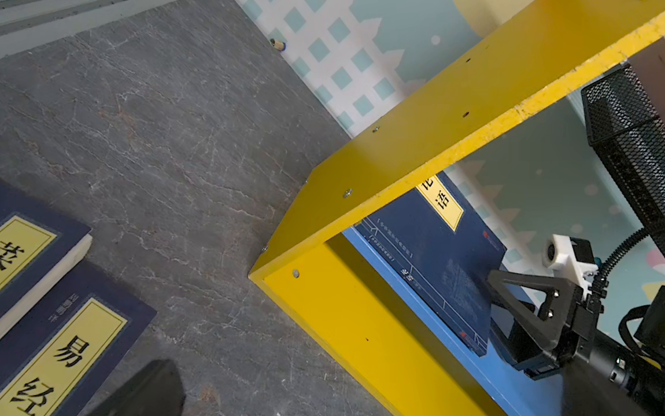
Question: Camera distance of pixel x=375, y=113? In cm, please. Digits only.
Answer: 69.5

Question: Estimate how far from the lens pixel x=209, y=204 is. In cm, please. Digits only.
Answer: 42.9

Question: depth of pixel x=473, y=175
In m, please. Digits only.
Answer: 0.709

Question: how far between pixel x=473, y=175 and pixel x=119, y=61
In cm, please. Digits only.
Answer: 57.8

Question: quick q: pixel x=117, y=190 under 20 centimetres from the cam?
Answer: No

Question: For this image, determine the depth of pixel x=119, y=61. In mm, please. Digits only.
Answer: 419

